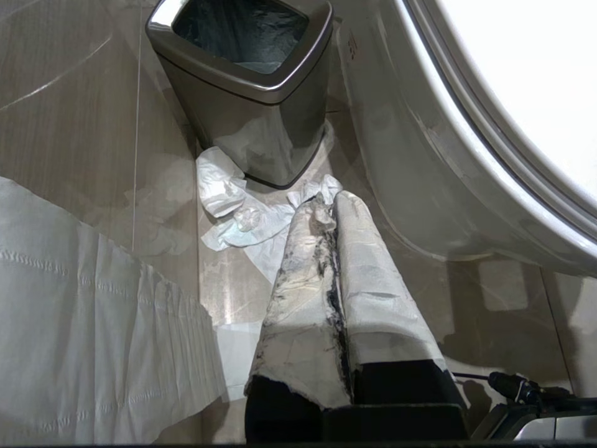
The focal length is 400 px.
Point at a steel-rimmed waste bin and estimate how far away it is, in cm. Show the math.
Pixel: (243, 48)
Opposite edges: (176, 94), (326, 94)
Span in the image = 326 - 176 = 150 px
True span ≈ 22.5 cm
Depth = focal length · true span / span in the image = 400 · 22.5 / 150 = 60.0 cm
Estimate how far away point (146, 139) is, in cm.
52.4
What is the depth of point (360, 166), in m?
0.783
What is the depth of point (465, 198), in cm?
41.3
